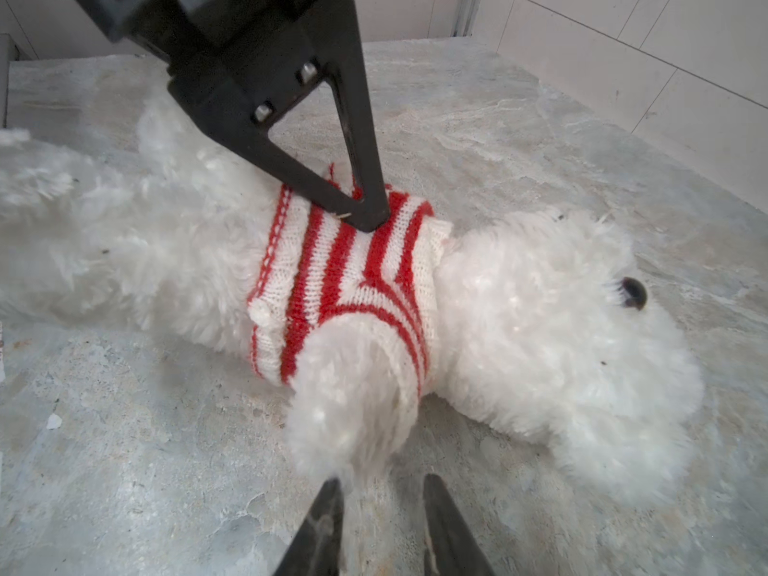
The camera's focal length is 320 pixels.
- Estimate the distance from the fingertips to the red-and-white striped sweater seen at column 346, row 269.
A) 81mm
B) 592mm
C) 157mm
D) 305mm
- A) 81mm
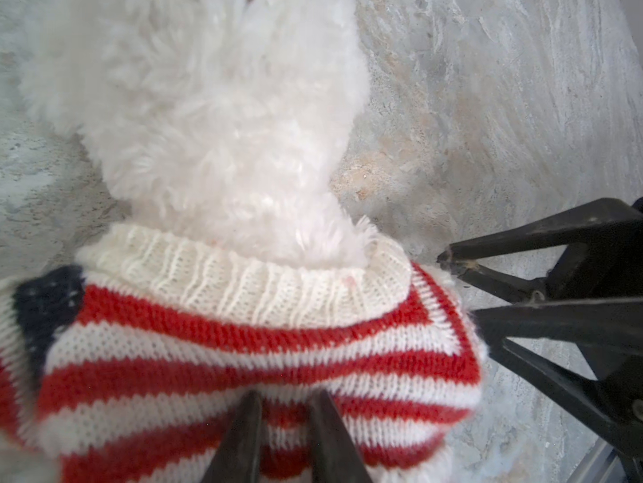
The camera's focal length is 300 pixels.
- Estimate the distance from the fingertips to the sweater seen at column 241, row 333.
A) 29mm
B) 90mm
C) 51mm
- A) 29mm
